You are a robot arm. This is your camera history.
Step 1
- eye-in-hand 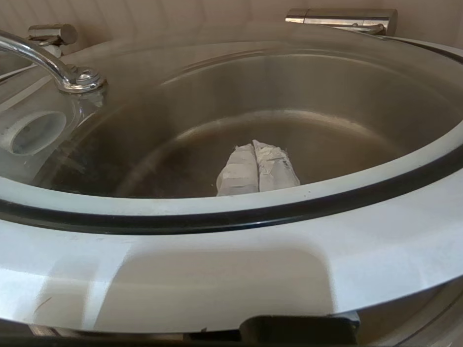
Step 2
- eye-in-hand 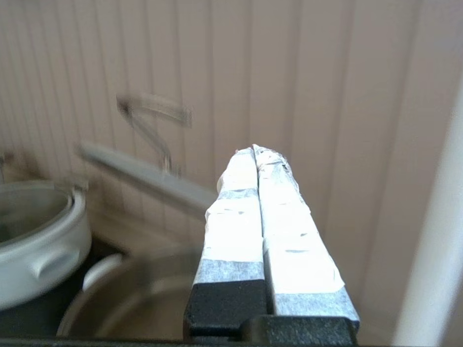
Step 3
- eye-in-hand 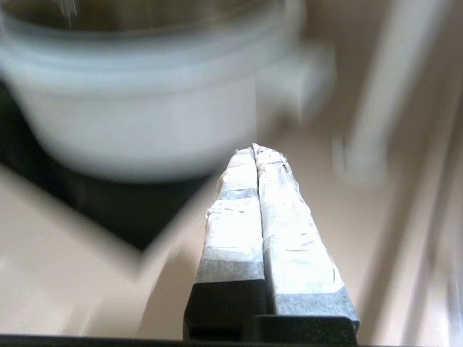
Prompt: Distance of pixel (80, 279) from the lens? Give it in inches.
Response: about 9.7 inches

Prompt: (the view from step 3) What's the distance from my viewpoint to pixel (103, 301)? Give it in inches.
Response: about 9.2 inches

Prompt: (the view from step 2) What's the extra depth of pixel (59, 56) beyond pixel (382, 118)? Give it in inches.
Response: about 13.4 inches

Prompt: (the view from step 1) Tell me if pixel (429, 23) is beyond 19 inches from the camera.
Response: no

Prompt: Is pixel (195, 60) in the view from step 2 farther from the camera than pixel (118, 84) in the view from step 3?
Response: yes

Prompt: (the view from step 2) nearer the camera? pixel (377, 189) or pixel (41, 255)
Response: pixel (377, 189)

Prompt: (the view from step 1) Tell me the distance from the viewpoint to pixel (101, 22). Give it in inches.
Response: about 21.7 inches

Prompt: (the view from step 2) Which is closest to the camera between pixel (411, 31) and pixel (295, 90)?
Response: pixel (411, 31)

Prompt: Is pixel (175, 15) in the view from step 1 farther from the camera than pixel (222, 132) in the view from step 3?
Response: yes

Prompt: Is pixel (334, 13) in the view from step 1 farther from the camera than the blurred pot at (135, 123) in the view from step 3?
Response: yes

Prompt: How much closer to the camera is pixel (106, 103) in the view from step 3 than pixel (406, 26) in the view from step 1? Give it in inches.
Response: 1.9 inches

